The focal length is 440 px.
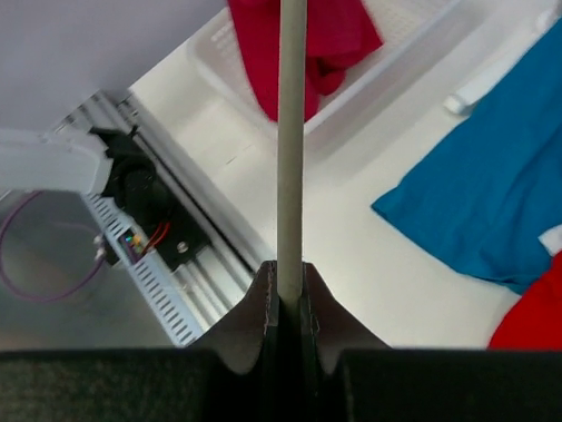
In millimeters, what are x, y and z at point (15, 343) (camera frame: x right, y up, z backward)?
(-384, -191, -632)

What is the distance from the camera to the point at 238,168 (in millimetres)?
645

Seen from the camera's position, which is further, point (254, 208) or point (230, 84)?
point (230, 84)

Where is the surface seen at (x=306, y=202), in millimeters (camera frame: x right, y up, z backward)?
(35, 12, -587)

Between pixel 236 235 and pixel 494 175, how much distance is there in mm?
338

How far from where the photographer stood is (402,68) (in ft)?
2.037

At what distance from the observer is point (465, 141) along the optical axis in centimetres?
54.8

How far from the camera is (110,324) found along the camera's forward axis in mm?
599

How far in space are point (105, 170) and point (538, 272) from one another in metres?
0.496

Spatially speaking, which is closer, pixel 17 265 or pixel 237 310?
pixel 237 310

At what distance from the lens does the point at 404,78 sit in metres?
0.623

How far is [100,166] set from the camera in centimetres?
50.5

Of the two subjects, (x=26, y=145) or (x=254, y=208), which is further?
(x=254, y=208)

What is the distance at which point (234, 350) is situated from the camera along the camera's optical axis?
3.08 inches

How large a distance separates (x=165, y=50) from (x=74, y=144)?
42.8cm

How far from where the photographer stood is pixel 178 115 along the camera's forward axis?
0.727 m

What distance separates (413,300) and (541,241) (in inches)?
6.03
